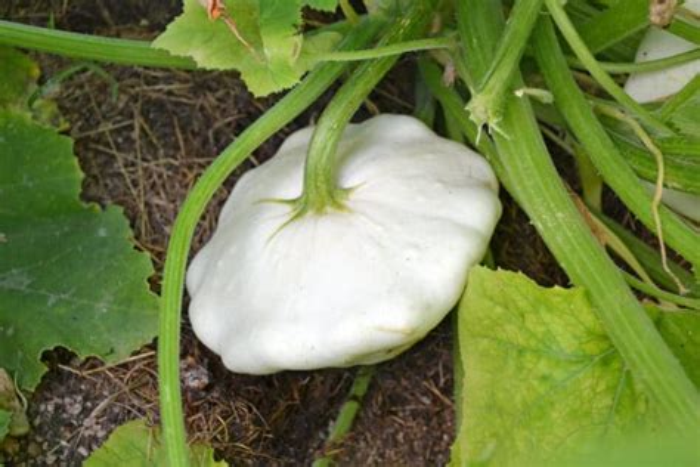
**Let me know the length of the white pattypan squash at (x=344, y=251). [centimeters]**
It comes to about 16.0 cm.

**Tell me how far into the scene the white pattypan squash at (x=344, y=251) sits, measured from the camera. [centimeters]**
75.8 cm from the camera.

